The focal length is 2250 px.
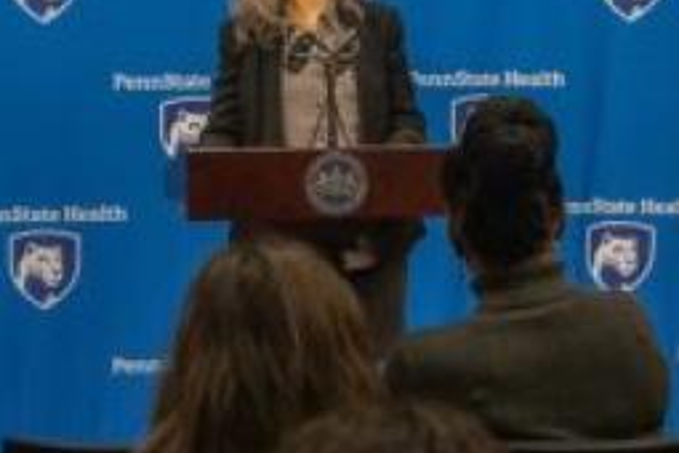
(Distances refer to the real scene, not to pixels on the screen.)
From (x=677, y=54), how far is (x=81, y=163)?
176cm

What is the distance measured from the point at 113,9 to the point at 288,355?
402cm

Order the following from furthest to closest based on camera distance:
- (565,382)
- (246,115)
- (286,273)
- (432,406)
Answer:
(246,115) → (565,382) → (286,273) → (432,406)

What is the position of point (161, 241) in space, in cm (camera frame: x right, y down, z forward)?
(-51, 4, 646)

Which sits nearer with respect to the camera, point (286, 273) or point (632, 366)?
point (286, 273)

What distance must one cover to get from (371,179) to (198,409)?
7.58 ft

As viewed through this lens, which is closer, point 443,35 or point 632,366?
point 632,366

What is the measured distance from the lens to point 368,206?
4.73 m

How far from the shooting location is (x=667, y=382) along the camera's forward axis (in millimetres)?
3533

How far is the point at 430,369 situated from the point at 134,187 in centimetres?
323

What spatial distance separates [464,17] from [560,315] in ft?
10.5

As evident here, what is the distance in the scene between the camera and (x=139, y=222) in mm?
6447

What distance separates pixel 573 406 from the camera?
3.36 metres

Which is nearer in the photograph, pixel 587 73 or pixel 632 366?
pixel 632 366

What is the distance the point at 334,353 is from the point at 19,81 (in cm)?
402

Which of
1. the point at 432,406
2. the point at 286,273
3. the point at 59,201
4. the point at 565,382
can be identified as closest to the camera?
the point at 432,406

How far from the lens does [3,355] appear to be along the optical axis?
254 inches

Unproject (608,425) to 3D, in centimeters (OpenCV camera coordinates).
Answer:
(40, 30, 338)

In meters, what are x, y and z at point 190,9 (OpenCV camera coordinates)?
(-0.42, -0.62, 6.39)

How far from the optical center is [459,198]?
3.61 metres

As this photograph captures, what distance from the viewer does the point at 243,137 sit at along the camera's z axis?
541 cm

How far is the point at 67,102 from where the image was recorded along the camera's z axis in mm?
6385

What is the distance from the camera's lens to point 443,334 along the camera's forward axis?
3.33 m
